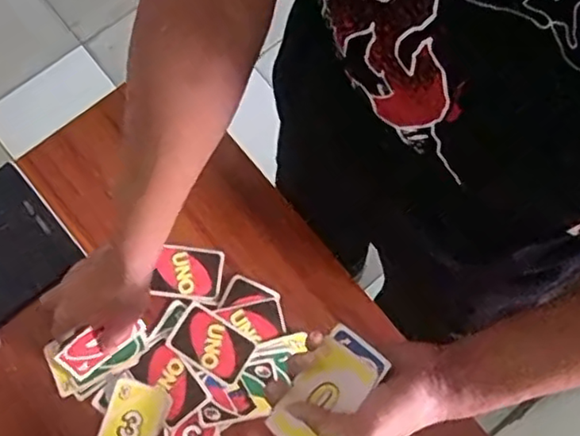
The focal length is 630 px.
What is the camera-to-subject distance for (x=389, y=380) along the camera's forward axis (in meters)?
0.47

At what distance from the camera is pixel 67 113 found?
161.7 centimetres

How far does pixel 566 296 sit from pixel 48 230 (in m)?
0.51

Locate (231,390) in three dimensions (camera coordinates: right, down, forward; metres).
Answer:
(-0.061, 0.177, 0.650)

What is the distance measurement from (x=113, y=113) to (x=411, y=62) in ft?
1.45

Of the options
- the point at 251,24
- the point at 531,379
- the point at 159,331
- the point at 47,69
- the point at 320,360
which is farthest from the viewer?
the point at 47,69

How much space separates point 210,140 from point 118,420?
1.116 ft

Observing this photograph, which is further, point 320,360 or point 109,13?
point 109,13

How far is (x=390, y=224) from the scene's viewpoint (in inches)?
25.62

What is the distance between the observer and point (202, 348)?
2.158 feet

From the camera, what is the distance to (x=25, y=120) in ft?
5.08

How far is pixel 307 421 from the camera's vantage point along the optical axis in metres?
0.48

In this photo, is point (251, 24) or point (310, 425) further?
point (310, 425)

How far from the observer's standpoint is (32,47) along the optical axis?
155.9 cm

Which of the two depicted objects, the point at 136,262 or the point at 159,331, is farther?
the point at 159,331

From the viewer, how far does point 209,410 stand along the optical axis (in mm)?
646

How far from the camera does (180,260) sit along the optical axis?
2.239 ft

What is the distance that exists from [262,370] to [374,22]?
0.42m

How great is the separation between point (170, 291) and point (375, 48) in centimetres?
40.0

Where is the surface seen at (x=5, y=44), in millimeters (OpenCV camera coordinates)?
(-718, -438, 1536)

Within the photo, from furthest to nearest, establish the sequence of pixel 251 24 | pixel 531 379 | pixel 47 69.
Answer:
1. pixel 47 69
2. pixel 531 379
3. pixel 251 24

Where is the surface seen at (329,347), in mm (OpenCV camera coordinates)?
(31, 102, 501)

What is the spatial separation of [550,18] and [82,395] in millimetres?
564
